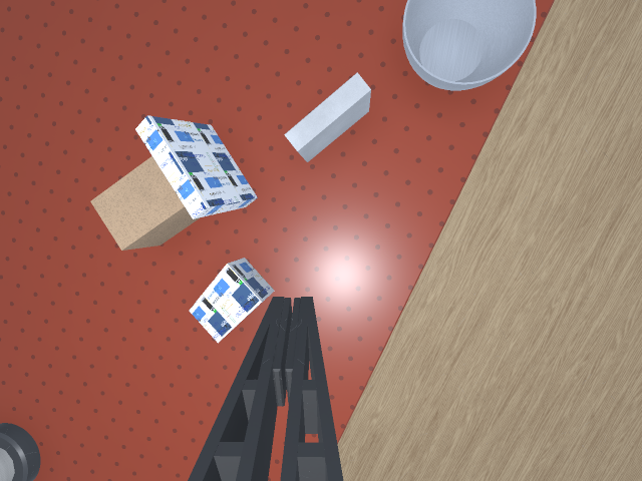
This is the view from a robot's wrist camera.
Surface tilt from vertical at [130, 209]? 90°
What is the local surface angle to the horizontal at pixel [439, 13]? 53°
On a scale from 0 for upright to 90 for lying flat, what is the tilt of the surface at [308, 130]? 90°
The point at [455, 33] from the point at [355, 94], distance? 14.1 centimeters
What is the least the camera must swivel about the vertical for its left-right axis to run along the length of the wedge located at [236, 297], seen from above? 43°
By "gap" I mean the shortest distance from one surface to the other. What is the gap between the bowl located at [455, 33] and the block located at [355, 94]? 4.6 centimeters
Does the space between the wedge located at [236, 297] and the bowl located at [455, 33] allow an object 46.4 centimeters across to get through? Nope
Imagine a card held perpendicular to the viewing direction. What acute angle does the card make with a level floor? 7°
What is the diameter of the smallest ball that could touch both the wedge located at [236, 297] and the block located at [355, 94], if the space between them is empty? 12.9 centimeters
